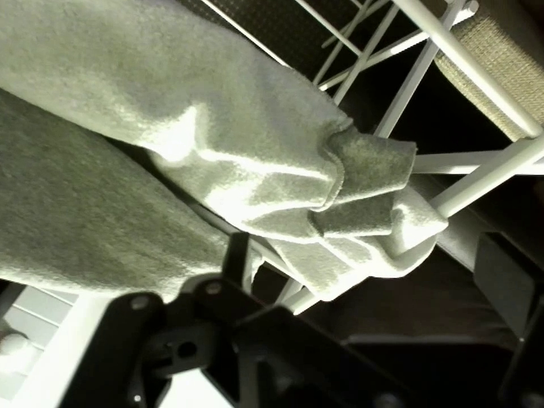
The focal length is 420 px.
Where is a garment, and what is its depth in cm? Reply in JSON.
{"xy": [138, 71], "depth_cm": 24.6}
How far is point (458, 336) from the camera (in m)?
1.001
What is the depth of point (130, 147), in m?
0.288
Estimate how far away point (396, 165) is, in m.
0.269
